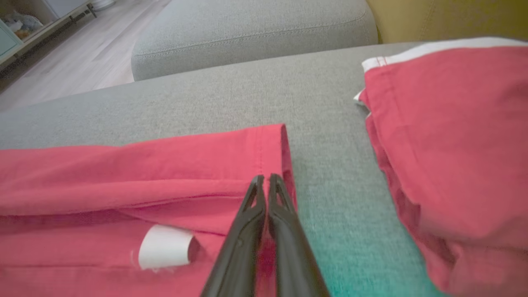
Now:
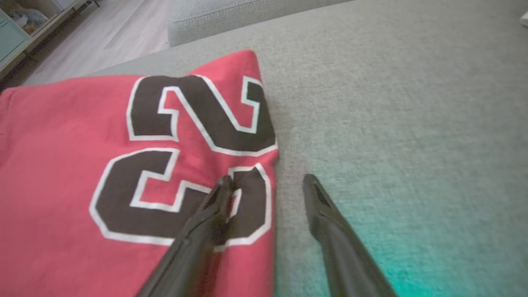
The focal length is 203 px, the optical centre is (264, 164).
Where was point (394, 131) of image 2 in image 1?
hidden
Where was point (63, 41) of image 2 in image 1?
[56, 48]
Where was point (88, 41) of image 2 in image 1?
[80, 51]
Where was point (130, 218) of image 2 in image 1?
out of view
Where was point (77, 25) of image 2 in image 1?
[72, 33]
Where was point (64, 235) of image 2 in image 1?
out of view
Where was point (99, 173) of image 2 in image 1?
out of view
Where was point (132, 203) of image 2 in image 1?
out of view
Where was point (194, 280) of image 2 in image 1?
on the gripper
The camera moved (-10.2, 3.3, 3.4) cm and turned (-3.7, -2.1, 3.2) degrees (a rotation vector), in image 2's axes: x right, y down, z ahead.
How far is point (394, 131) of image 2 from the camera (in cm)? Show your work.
Match in image 1: hidden, so can't triangulate
Depth ≈ 10.3 cm
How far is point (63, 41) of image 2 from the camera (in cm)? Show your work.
Match in image 1: (56, 48)
Lens distortion: too large to triangulate
Depth ≈ 172.7 cm
